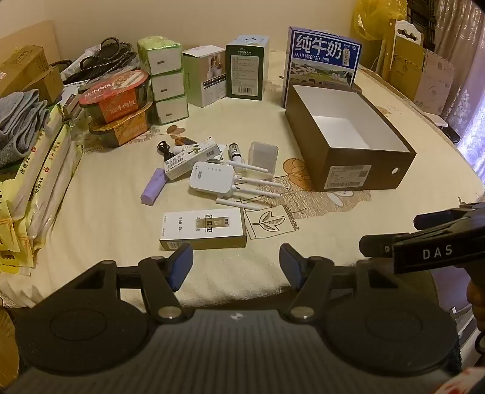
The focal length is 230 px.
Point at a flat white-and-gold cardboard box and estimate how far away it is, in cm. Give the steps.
Pixel: (203, 229)
Opposite edges: (161, 232), (243, 227)
Span in pixels = sqrt((243 - 161)^2 + (232 - 227)^2) = 82 px
Physical span: about 13.8 cm
Distance from the camera = focal length * physical span / span in pixels = 230 * 13.8 / 82 = 38.7 cm
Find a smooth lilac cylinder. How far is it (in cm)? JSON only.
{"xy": [154, 186], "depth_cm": 45.5}
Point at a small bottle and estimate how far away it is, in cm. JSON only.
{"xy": [233, 151], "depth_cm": 53.0}
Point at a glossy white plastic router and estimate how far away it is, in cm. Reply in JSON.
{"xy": [212, 179], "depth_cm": 44.3}
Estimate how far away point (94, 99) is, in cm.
46.2
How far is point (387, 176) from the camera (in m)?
0.44
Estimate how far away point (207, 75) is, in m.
0.66
